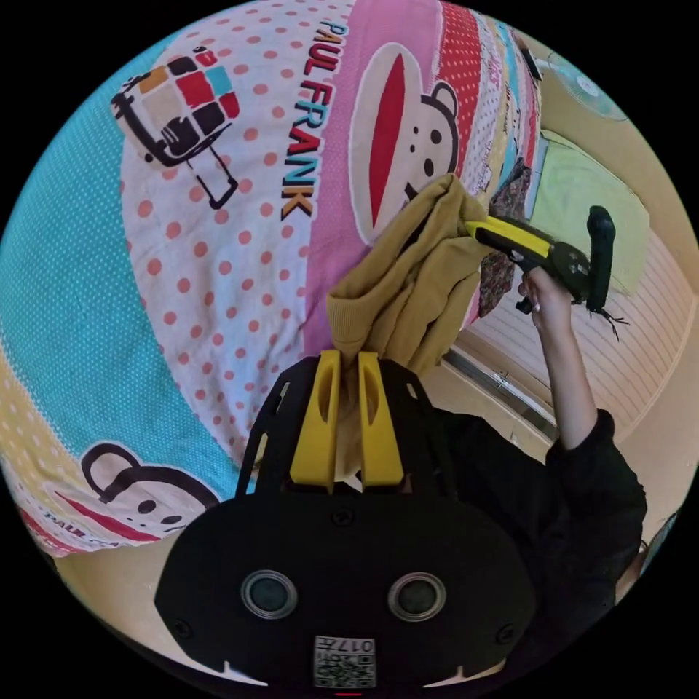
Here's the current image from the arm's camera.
Seen from the camera, the spot at (299,499) lies at a depth of 50 millimetres.
From where the picture was taken, the spot at (306,509) is about 47 millimetres away.
From the viewpoint of this photo, the spot at (334,502) is 49 millimetres away.
